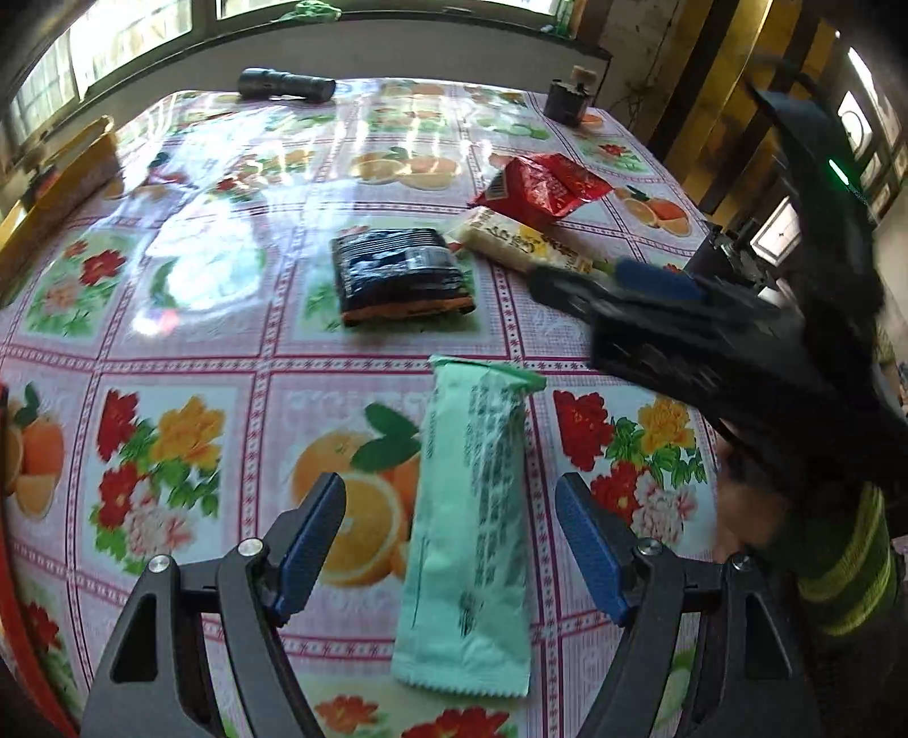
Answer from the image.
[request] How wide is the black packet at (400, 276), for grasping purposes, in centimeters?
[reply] Around 6.3 cm across.
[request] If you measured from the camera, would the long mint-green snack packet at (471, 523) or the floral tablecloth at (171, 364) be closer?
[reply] Going with the long mint-green snack packet.
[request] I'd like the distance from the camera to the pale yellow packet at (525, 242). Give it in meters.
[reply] That's 0.188 m.
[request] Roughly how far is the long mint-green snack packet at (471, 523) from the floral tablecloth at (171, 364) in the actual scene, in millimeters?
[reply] Best guess: 166 mm.
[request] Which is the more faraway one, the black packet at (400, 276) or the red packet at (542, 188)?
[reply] Looks like the red packet.
